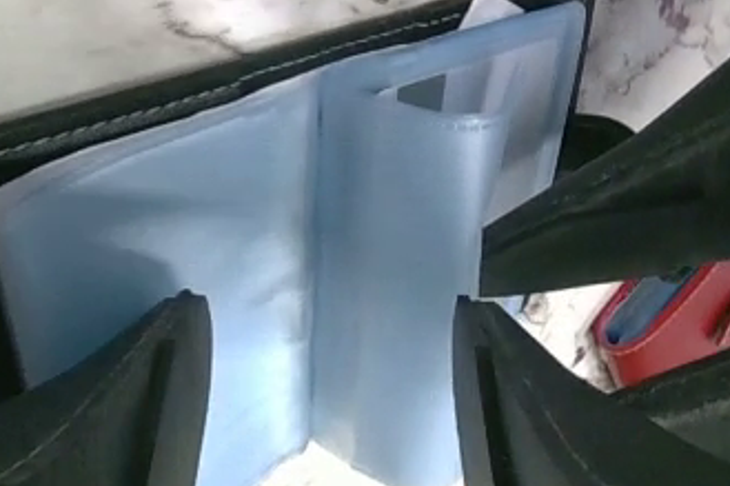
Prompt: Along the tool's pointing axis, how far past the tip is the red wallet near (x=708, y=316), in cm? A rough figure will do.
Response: 10cm

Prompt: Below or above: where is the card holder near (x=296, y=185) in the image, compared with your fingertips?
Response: above

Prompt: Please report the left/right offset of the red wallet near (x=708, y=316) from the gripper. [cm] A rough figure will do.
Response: right: 13cm

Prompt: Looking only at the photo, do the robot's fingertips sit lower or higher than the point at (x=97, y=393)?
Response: higher

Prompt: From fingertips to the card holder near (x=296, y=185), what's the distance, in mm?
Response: 27mm

